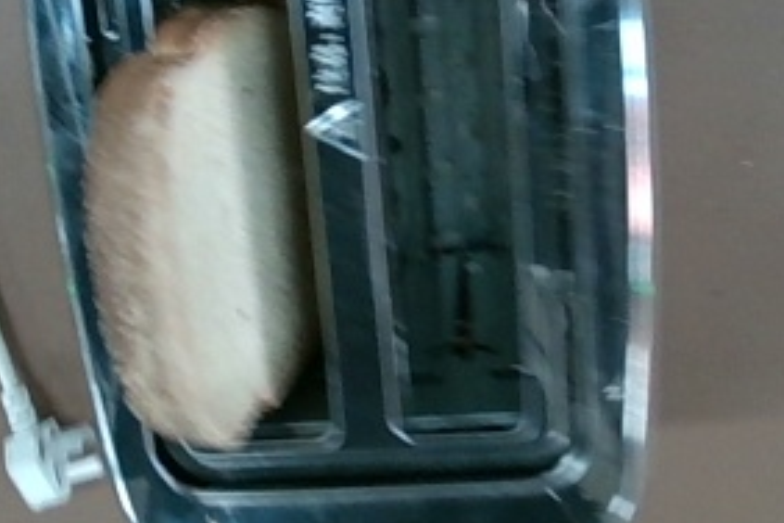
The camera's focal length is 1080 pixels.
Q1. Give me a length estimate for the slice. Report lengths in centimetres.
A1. 10.4 centimeters

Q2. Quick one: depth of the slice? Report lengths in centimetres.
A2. 24.4 centimeters

